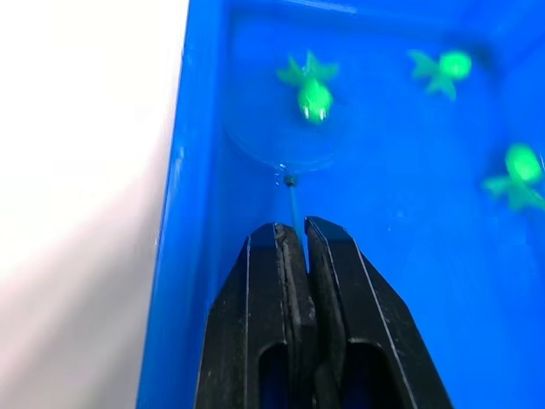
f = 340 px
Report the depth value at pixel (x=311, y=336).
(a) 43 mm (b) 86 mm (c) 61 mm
c

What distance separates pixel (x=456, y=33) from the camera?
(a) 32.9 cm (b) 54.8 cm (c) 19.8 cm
c

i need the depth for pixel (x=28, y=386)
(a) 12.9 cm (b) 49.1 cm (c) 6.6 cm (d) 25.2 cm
a

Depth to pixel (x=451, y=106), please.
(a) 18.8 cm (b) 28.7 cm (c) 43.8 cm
a

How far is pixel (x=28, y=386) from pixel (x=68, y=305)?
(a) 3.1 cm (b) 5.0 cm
a

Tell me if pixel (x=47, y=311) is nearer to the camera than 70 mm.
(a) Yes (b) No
b

